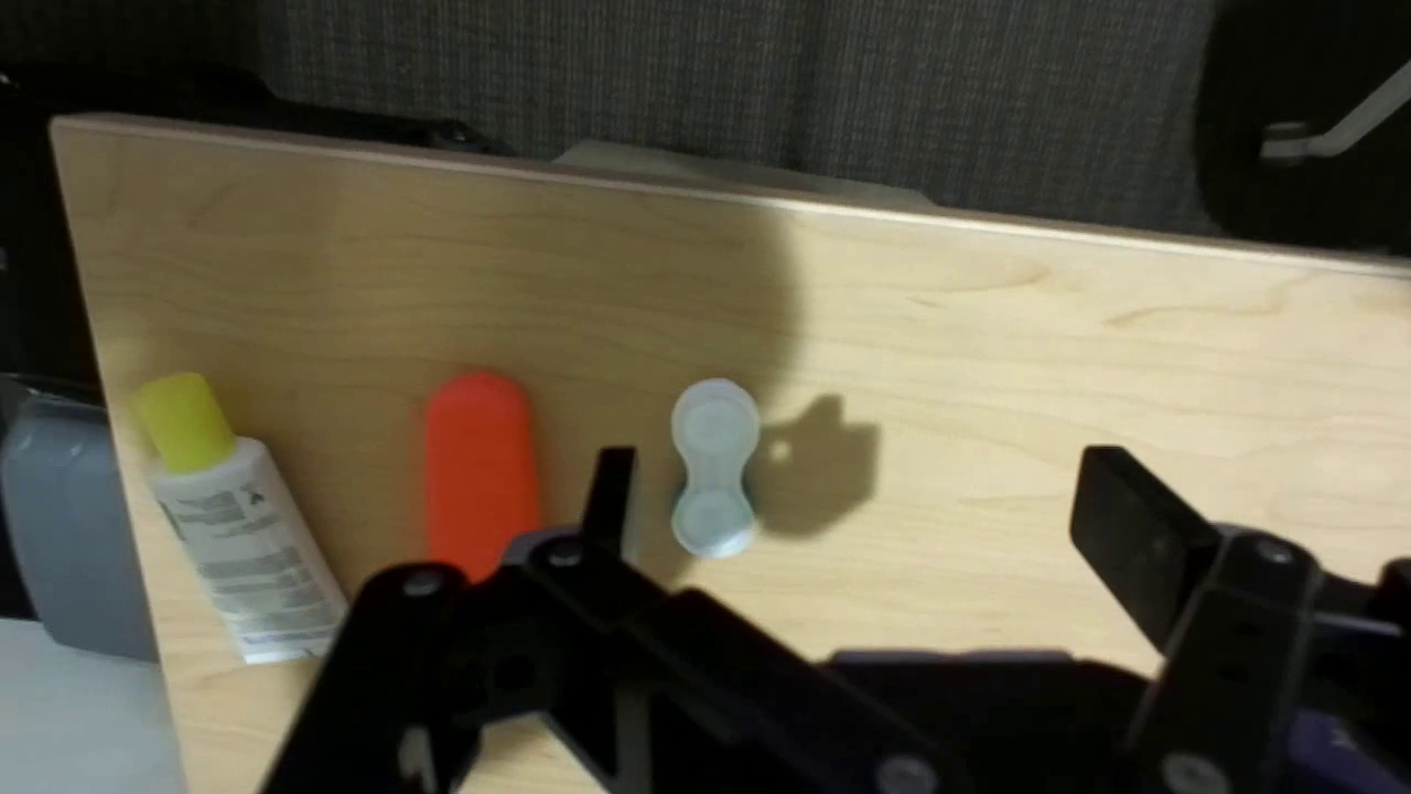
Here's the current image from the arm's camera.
Query: Suppose you trimmed away the left half of the picture. Would most of the yellow-capped tube remain?
Result: no
Query: Does hugging the left side of the frame give more or less clearance from the red case at [482, 462] than hugging the right side?
Result: less
Query: Suppose a sheet of paper hides the photo's right half. Would most of the yellow-capped tube be hidden?
Result: no
